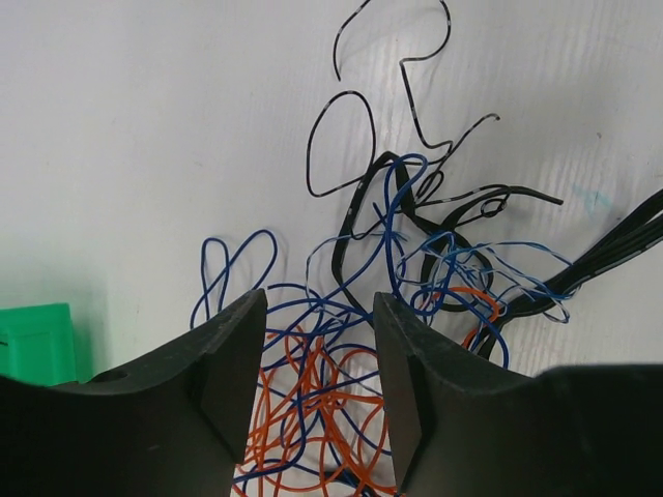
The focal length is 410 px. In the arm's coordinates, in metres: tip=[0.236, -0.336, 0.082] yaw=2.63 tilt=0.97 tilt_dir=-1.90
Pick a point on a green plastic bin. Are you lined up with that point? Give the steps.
Green plastic bin: pixel (37, 356)
Where the gripper would land if lowered straight down: (356, 291)
Offset right in the picture: about -0.168 m
Offset up in the picture: about -0.034 m
Picture right, in the arm's axes = (cos(yaw), sin(yaw)) = (cos(2.63), sin(2.63)) = (-0.872, 0.490)
Picture up, in the arm's axes = (-sin(yaw), cos(yaw)) = (-0.490, -0.872)
Move = offset right * picture right + offset up * picture up = -0.168 * (-0.872, 0.490) + (-0.034) * (-0.490, -0.872) = (0.163, -0.053) m
Goal = tip + move = (0.236, -0.336) + (0.163, -0.053) = (0.399, -0.389) m
Length of the move = sqrt(0.163^2 + (-0.053)^2) = 0.171 m
Lined up (within 0.02 m)? 0.171 >= 0.02, so no
